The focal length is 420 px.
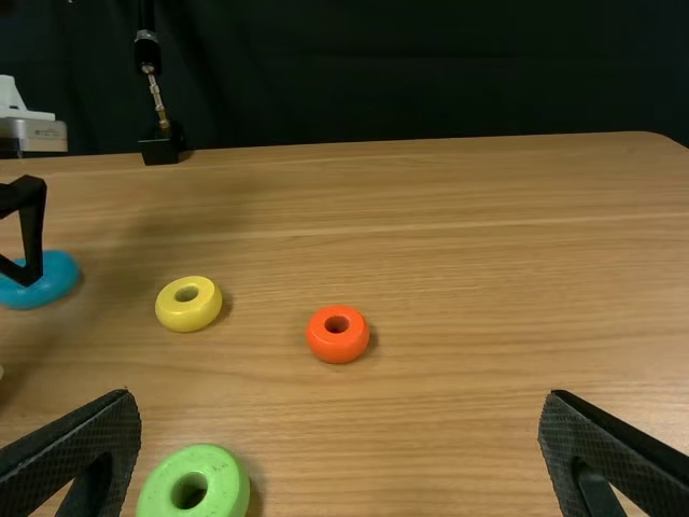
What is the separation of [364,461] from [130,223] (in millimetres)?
354

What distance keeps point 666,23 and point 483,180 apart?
1.209 feet

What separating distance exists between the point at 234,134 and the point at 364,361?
20.26 inches

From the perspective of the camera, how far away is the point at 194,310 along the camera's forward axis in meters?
0.305

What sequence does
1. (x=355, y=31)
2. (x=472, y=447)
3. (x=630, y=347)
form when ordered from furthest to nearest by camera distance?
(x=355, y=31) > (x=630, y=347) > (x=472, y=447)

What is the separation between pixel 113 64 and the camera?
0.629 m

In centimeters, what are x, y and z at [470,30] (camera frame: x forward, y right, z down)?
(58.2, 18.7, -32.3)

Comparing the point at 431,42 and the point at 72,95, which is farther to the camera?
the point at 72,95

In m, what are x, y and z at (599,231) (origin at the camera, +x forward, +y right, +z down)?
(0.400, 0.253, -0.028)

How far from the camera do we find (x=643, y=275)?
1.137 ft

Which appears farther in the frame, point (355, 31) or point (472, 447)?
point (355, 31)

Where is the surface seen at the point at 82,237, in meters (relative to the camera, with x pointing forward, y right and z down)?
(0.427, -0.263, -0.024)

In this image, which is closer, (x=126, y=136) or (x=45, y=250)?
(x=45, y=250)

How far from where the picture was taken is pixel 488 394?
0.261m

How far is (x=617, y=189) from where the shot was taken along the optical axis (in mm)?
464

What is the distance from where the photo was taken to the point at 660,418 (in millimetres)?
243

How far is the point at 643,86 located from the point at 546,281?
47.5 cm

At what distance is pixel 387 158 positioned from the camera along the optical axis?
21.83 inches

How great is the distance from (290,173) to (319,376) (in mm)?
316

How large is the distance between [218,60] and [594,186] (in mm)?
538

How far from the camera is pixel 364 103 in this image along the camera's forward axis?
25.36 inches

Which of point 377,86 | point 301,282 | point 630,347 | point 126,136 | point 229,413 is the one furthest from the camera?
point 126,136

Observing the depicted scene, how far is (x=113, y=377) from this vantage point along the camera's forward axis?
0.282 meters
